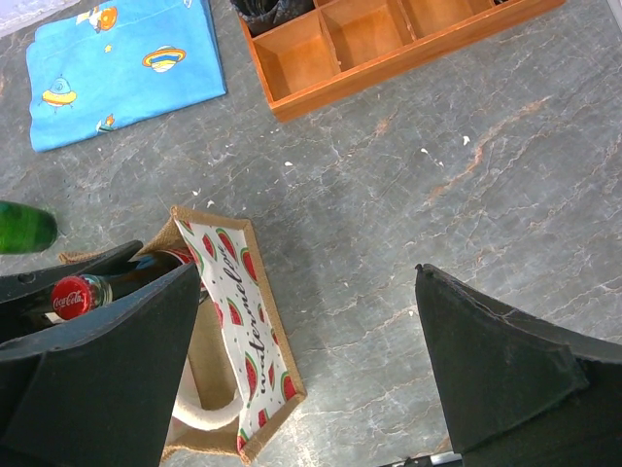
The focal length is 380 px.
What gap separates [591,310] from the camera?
39.1 centimetres

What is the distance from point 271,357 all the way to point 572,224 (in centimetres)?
34.9

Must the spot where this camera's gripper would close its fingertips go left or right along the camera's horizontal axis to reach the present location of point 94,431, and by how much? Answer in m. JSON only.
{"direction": "left", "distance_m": 0.043}

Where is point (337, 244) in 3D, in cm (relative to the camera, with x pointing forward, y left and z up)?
(44.6, -3.1, -1.2)

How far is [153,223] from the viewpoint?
492 mm

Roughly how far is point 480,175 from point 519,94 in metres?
0.101

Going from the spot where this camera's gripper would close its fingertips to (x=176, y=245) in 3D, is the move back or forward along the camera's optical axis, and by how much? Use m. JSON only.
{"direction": "forward", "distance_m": 0.174}

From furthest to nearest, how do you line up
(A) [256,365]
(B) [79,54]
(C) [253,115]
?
(B) [79,54] → (C) [253,115] → (A) [256,365]

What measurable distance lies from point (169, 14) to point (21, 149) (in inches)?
11.29

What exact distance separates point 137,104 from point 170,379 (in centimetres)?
47.0

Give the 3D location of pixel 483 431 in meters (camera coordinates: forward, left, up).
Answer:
(0.093, -0.043, -0.049)

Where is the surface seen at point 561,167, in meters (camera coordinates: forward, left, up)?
(0.407, -0.271, 0.072)

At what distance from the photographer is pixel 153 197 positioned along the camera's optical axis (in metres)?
0.495

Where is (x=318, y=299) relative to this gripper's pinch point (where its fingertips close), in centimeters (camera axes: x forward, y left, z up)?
(29.5, -1.0, -5.9)

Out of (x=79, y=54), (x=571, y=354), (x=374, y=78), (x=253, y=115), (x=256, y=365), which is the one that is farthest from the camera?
(x=79, y=54)

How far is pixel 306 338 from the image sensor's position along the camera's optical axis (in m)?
0.444

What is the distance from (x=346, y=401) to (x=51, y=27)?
25.38 inches

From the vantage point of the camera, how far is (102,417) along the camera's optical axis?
0.080 meters

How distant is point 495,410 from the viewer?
8.7 cm

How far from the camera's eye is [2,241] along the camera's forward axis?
45.0 centimetres

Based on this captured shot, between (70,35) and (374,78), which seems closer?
(374,78)

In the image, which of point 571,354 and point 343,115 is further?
point 343,115

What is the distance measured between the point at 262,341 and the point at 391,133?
275 mm

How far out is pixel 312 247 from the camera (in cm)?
45.1

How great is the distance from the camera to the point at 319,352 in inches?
17.32

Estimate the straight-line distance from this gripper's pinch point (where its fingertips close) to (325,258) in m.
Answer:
0.298
